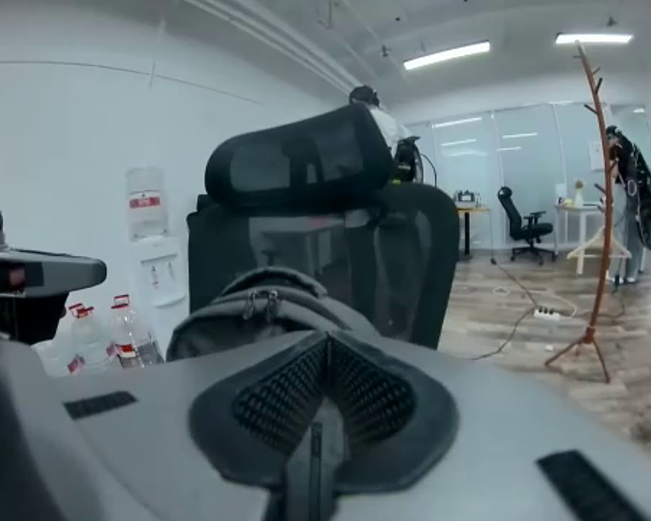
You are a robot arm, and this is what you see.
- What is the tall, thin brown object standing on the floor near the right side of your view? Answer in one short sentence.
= It is a coat rack with short pegs and a tripod base.
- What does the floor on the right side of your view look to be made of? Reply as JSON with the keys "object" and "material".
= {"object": "floor", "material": "wood or wood-look planks"}
- what depth is the backpack at [255, 300] at
Give it in centimetres. Just the number.
= 25
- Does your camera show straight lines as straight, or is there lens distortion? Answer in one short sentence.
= There is wide-angle lens distortion, with lines such as those on the walls and ceiling looking curved.
- What's the camera-distance offset of the surface at [477, 249] beyond the surface at [192, 79] (centimetres)? Just the number.
= 188
- Estimate depth: the surface at [454, 39]. Give it in centimetres. Just the number.
= 198
